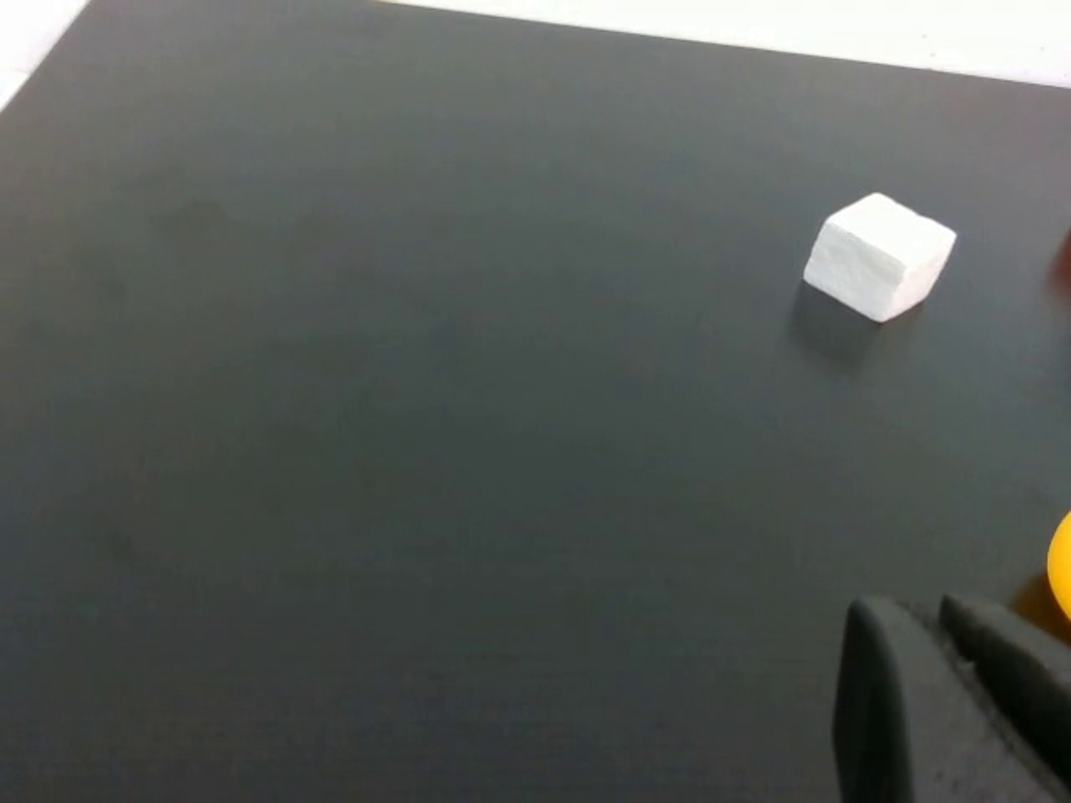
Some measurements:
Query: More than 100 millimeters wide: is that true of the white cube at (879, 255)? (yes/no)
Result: No
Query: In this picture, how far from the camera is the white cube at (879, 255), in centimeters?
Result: About 35.9 centimeters
